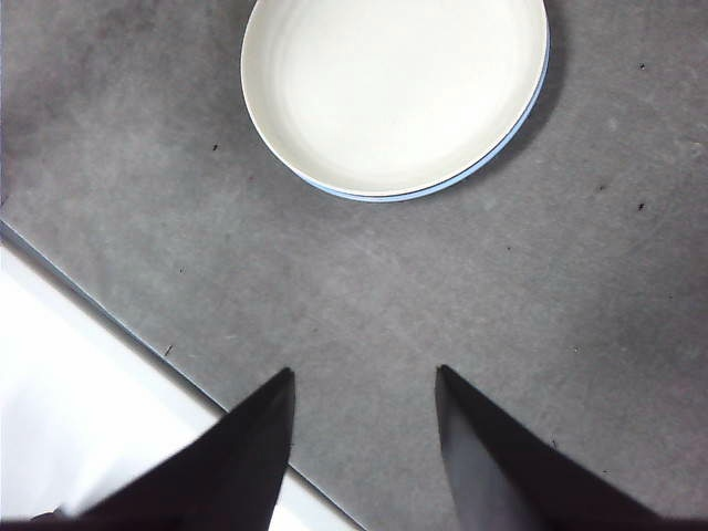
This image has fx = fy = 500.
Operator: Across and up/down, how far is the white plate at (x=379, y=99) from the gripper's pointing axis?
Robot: The alignment correction needed for the white plate at (x=379, y=99) in the gripper's frame is 0.5 in right and 2.1 in up.
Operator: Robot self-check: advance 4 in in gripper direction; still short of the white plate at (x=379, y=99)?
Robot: yes
